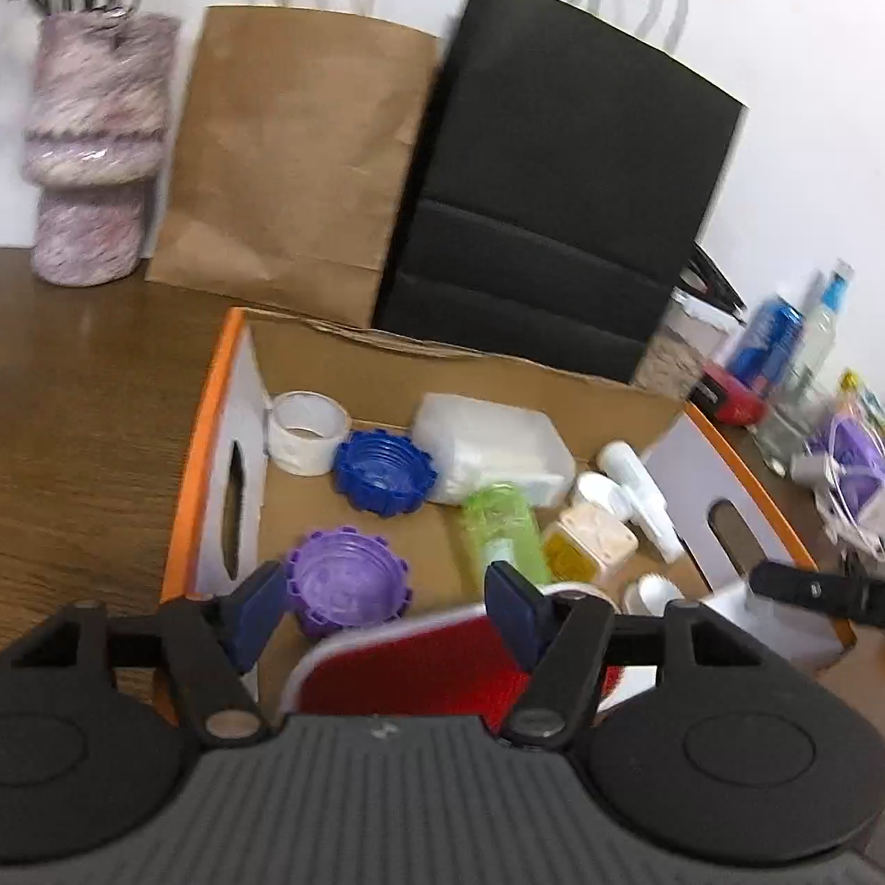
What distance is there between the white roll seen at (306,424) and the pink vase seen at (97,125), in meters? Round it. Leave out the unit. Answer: 0.29
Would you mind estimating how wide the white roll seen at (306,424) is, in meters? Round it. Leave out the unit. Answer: 0.04
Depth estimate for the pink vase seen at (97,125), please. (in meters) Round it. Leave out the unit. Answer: 0.29
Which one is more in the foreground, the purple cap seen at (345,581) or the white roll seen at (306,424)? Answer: purple cap
